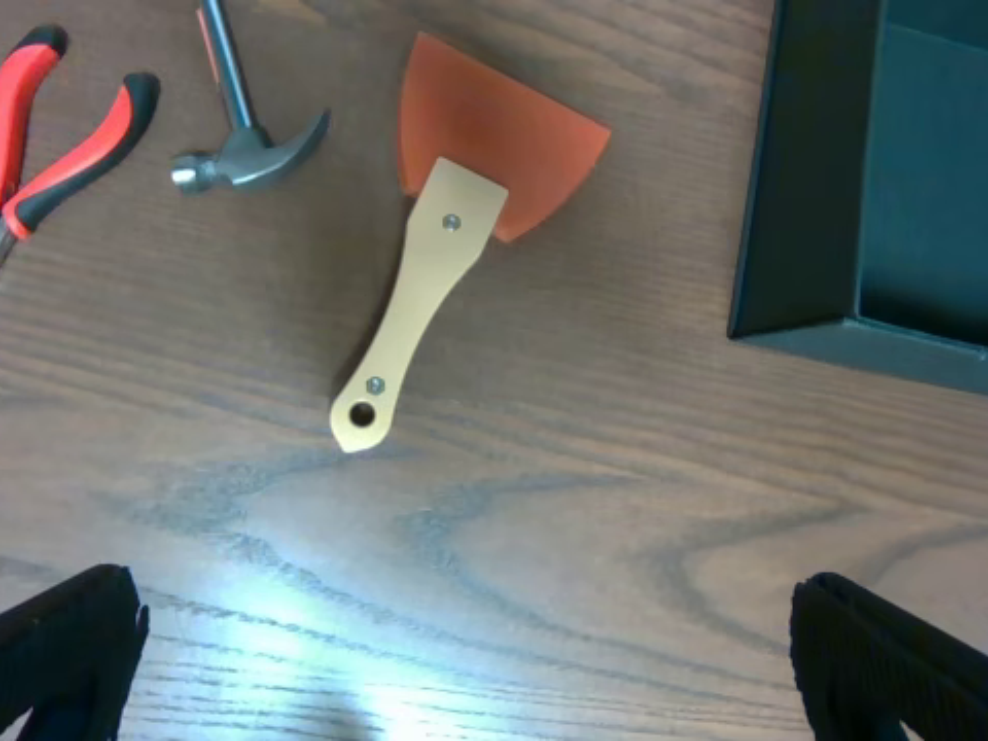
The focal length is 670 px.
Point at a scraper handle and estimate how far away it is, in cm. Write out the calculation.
Position in the image: (460, 202)
Endpoints: (340, 444), (475, 174)
Size in pixels = √((475 − 340)² + (444 − 174)²) = 302 px
Actual size ≈ 12.6 cm
Depth = focal length × actual size ÷ size in pixels = 670 × 12.6 ÷ 302 = 28.0 cm
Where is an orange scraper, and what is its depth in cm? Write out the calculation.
Position in the image: (501, 151)
Endpoints: (334, 431), (516, 82)
Size in pixels = √((516 − 334)² + (431 − 82)²) = 394 px
Actual size ≈ 17.3 cm
Depth = focal length × actual size ÷ size in pixels = 670 × 17.3 ÷ 394 = 29.4 cm
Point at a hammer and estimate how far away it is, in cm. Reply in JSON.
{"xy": [250, 163], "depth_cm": 27.3}
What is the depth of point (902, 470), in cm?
32.2
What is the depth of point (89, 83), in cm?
27.7
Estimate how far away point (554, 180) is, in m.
0.297
